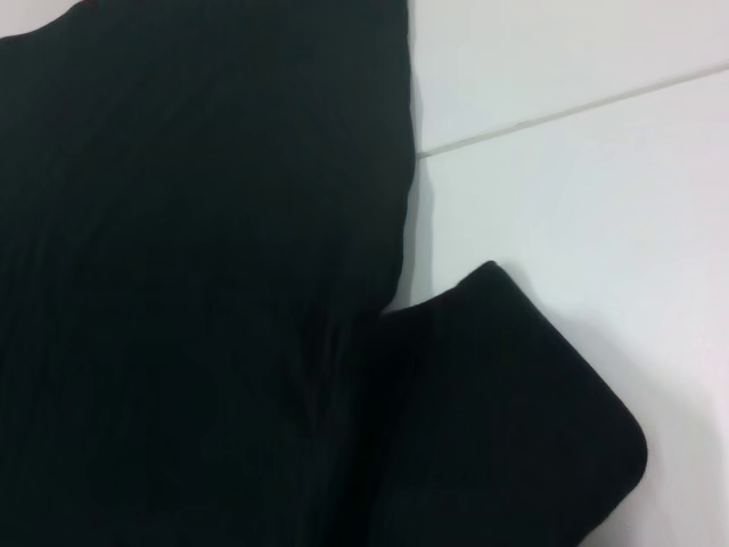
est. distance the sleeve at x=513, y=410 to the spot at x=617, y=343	4.5 cm
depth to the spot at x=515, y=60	35.7 cm
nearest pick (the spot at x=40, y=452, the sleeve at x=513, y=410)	the sleeve at x=513, y=410
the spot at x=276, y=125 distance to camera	40.8 cm
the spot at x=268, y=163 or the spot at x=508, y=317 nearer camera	the spot at x=508, y=317
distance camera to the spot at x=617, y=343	24.9 cm
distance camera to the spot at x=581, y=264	27.4 cm
